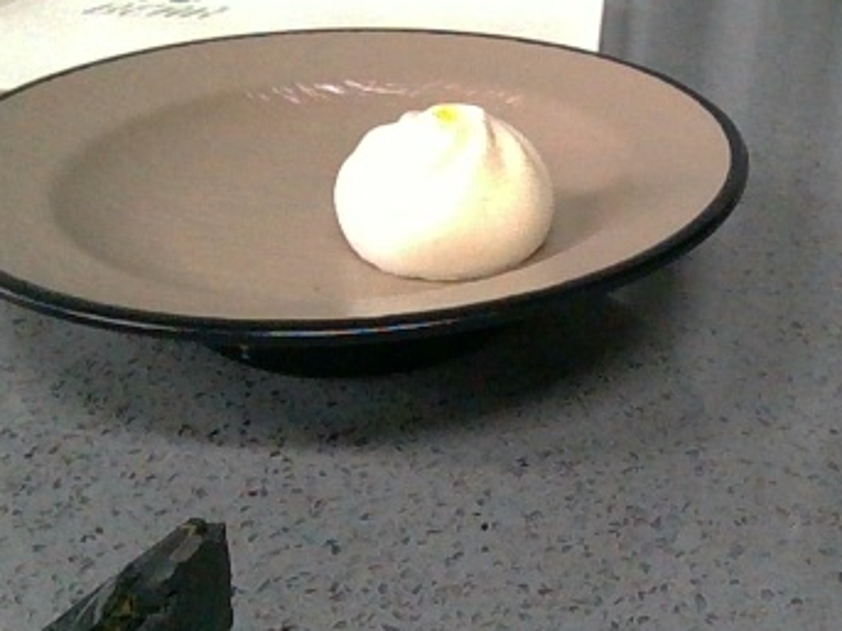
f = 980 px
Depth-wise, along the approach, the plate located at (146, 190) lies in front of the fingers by 20 cm.
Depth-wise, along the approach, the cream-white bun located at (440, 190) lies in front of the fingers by 15 cm.
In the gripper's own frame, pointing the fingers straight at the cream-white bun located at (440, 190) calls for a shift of 3 cm to the left and 2 cm down.
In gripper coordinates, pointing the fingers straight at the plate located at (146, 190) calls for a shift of 12 cm to the left and 4 cm down.
